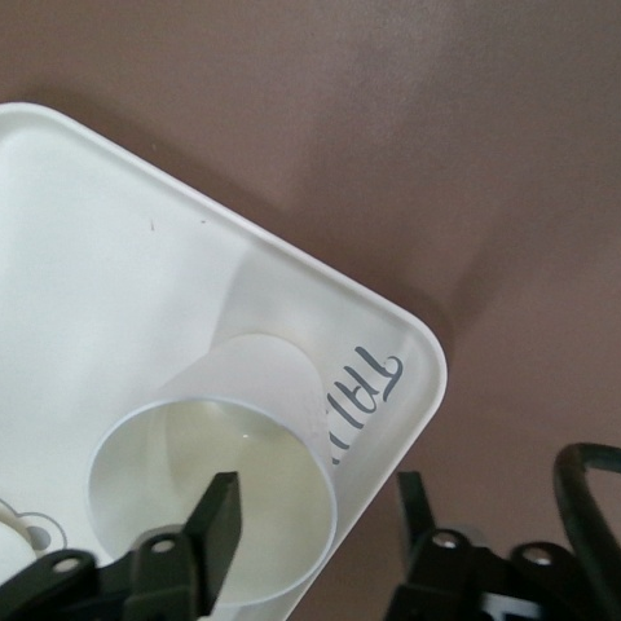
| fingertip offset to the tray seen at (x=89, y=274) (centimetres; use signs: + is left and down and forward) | [+10, -7, +6] |
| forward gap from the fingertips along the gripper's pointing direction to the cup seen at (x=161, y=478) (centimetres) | 2 |
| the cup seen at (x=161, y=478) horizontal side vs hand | left |
